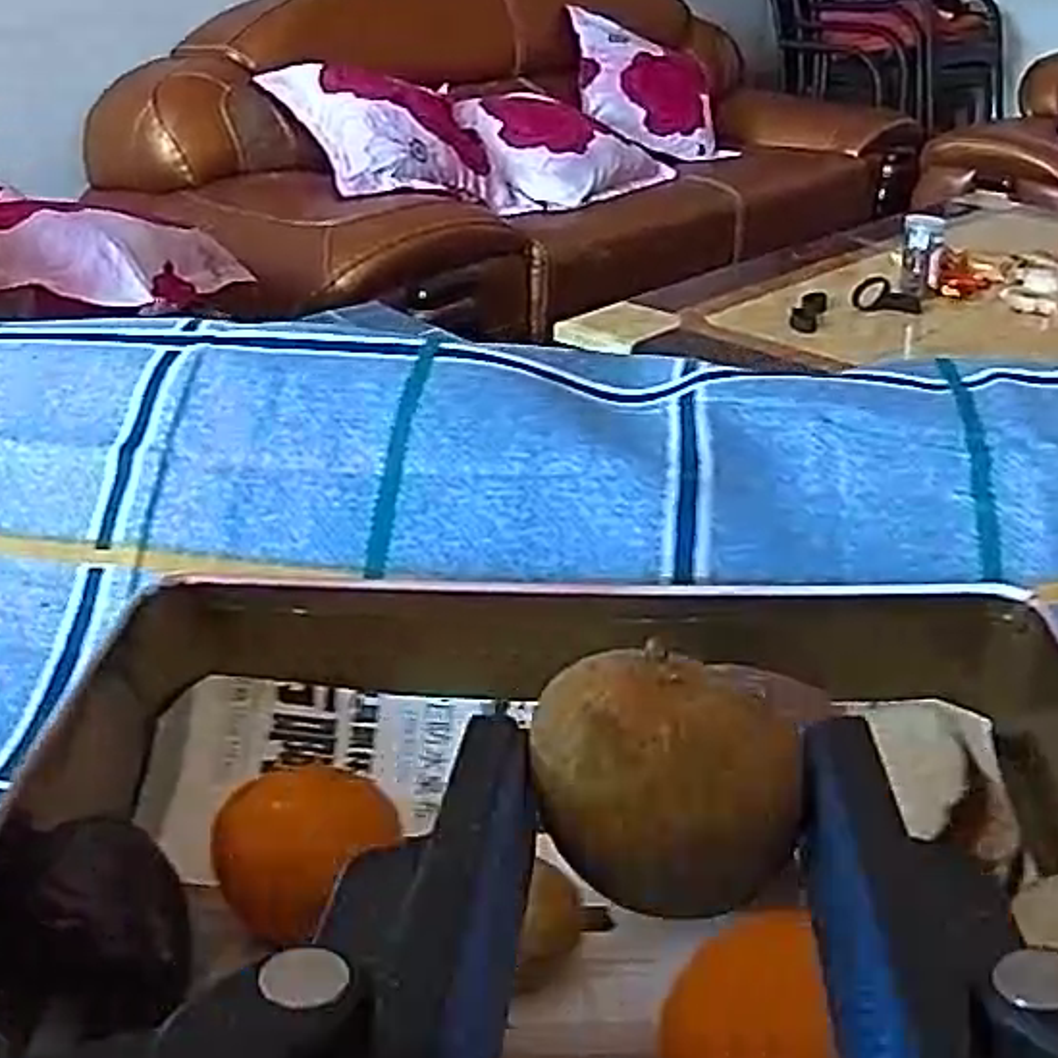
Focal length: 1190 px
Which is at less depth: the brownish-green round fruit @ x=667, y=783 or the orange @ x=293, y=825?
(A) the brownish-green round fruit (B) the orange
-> A
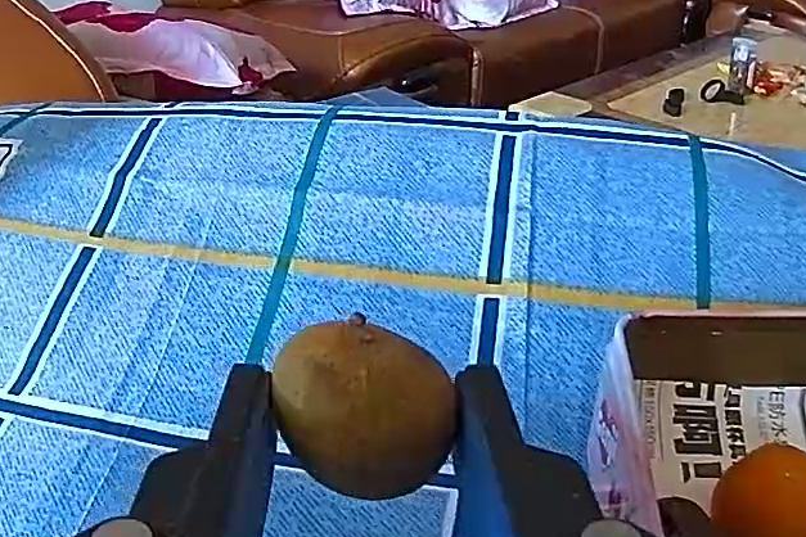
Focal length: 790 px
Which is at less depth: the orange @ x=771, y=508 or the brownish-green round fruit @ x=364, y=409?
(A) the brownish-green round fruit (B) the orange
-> A
